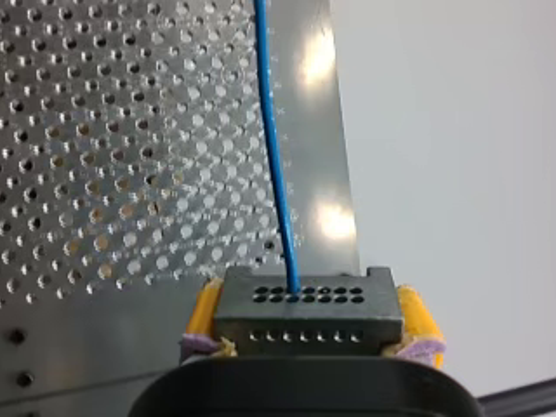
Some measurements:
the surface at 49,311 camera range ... 377 mm
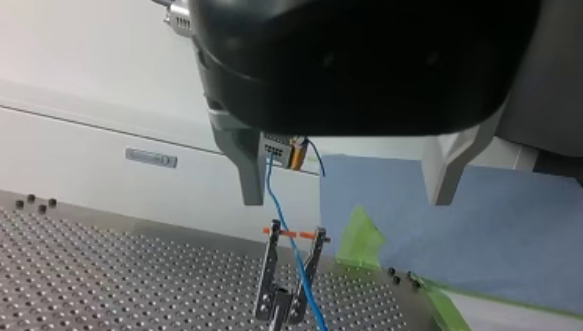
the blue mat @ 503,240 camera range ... 915 mm
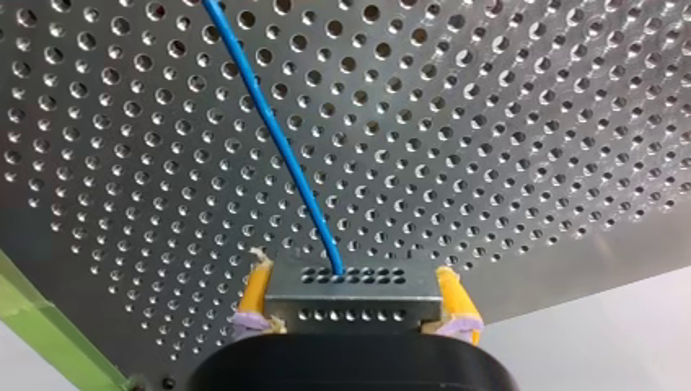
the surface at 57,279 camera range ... 332 mm
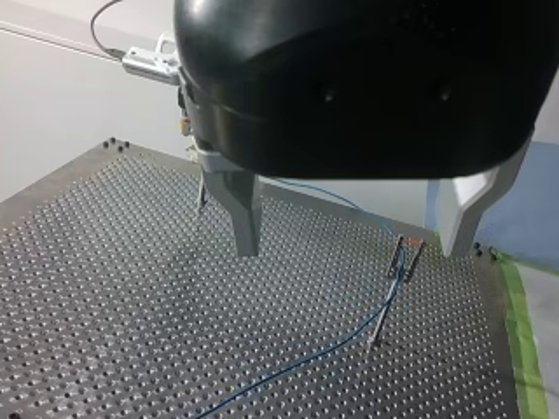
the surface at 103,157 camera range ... 1045 mm
